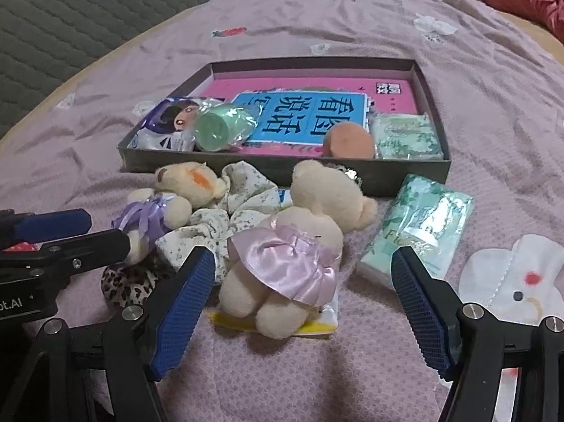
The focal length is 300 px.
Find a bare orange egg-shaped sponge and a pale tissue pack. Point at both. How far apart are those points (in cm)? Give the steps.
Bare orange egg-shaped sponge: at (347, 139), depth ≈ 22.0 cm
Pale tissue pack: at (426, 219), depth ≈ 17.5 cm
Offset across the image ≈ 6.9 cm
Depth offset = 22.0 − 17.5 = 4.5 cm
Total distance = √(offset across the image² + depth offset²) = √(6.9² + 4.5²) = 8.2 cm
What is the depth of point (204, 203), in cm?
20.8
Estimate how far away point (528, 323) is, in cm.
13.1
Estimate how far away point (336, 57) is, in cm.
38.2
